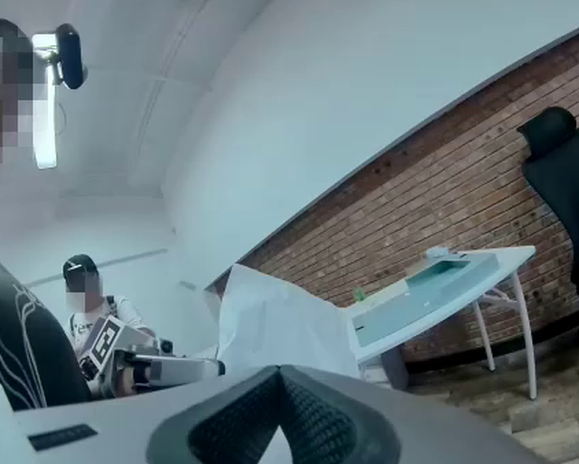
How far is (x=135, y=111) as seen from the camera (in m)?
1.638

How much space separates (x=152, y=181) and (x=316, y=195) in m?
2.469

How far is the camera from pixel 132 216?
2.318 meters

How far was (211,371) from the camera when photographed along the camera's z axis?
0.169 metres

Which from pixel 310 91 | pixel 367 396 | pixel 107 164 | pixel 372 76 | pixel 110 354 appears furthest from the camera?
pixel 107 164

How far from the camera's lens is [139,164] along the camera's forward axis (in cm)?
220.7

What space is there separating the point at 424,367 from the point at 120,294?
112.12 inches

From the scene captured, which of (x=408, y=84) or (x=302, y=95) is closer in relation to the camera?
(x=408, y=84)

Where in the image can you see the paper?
[273,321]

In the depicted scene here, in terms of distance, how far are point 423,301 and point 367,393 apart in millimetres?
730

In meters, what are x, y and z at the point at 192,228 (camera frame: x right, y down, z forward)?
(-1.123, -0.054, 2.282)

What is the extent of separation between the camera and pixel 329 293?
1.500m

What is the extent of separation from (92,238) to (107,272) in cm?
47.1

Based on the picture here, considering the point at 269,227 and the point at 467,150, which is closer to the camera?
the point at 467,150

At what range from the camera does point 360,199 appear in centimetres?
129.6

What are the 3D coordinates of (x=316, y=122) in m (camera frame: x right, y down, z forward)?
(0.169, -0.691, 1.245)

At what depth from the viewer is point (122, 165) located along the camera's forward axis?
2.075m

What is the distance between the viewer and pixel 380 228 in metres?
1.237
